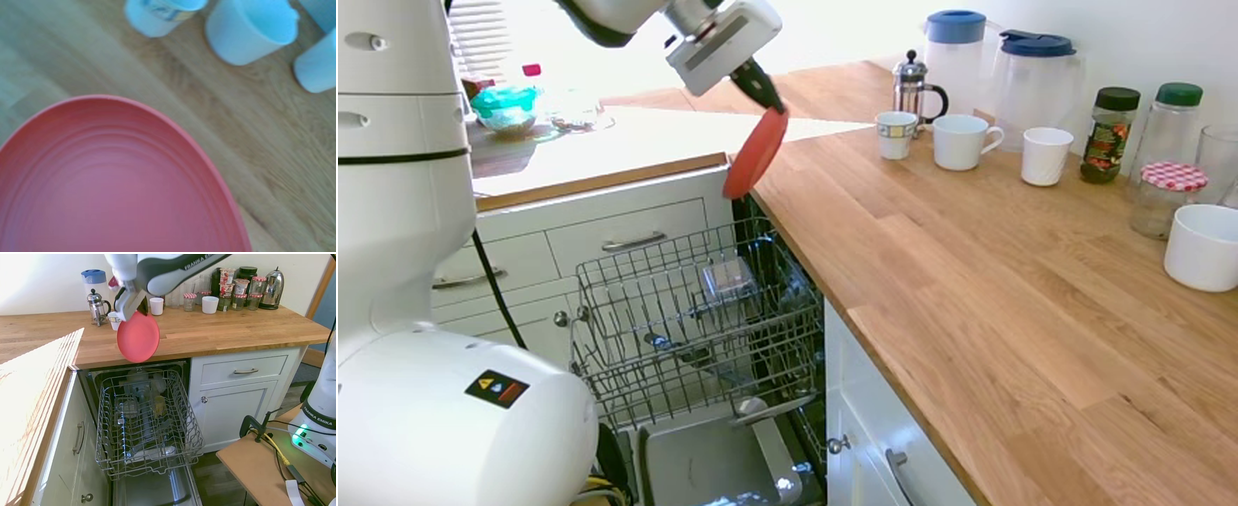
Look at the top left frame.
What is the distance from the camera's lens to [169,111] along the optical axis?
0.393 metres
